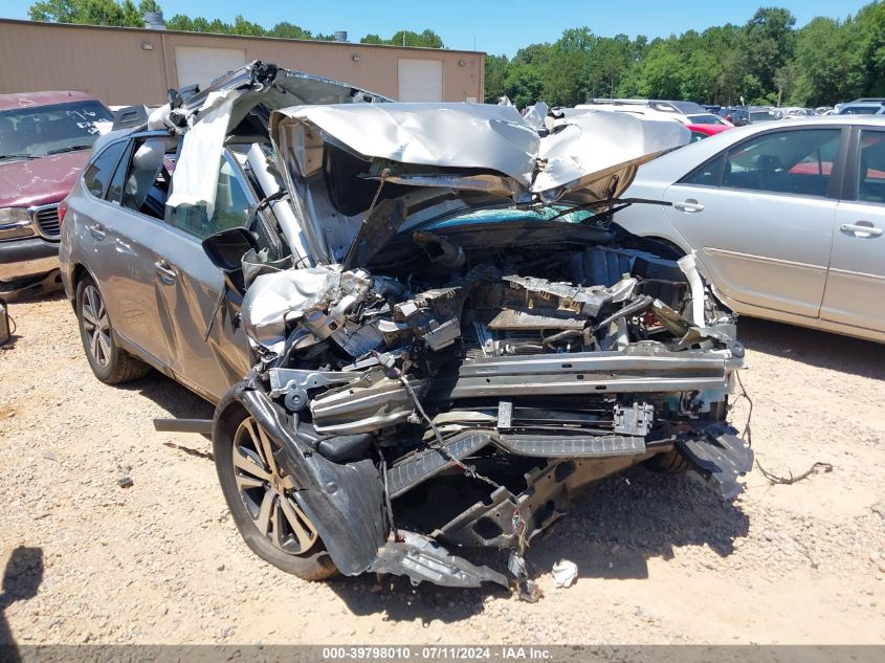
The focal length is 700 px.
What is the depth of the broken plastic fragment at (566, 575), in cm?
298.0
